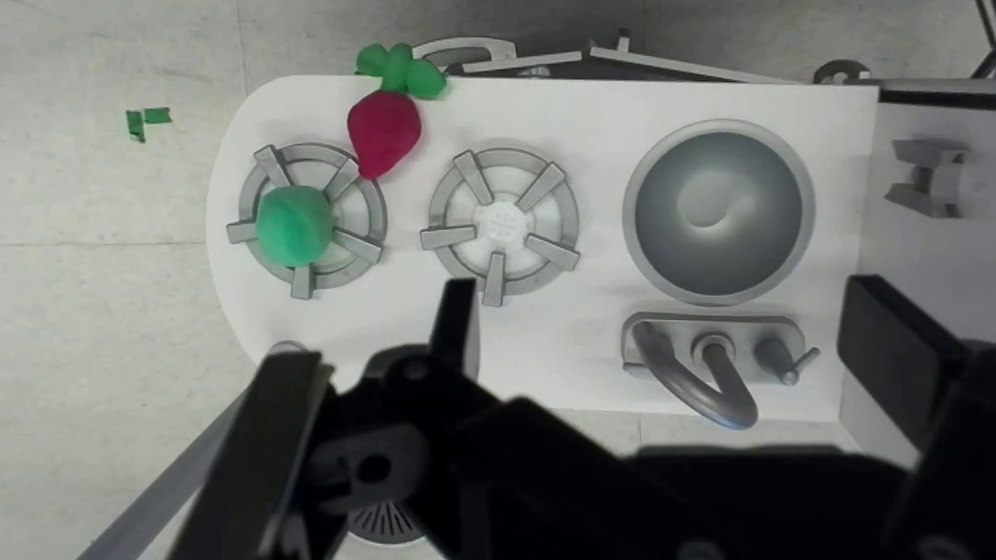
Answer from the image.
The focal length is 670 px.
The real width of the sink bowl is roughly six inches.
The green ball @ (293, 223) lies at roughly twenty-one inches from the camera.
